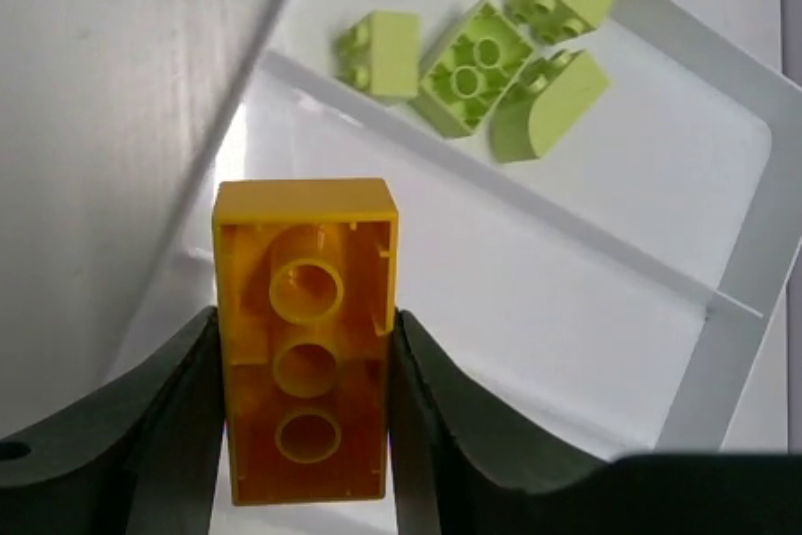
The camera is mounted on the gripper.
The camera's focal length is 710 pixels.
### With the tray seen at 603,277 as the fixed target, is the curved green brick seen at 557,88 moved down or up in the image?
down

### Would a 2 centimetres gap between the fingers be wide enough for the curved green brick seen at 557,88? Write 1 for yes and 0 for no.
0

